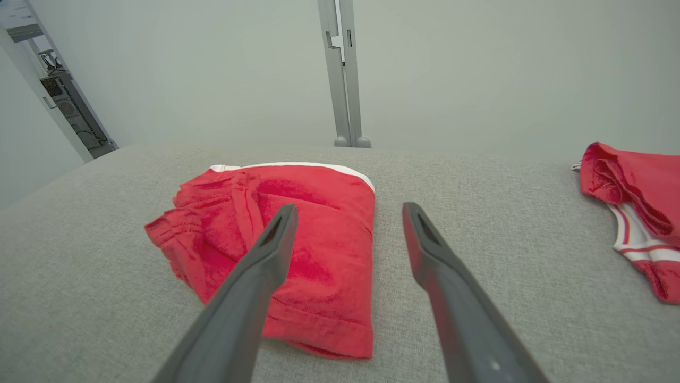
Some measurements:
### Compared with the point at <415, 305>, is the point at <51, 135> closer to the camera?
No.

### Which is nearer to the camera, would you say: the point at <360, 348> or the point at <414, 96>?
point at <360, 348>

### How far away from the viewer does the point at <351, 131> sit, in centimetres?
74.7

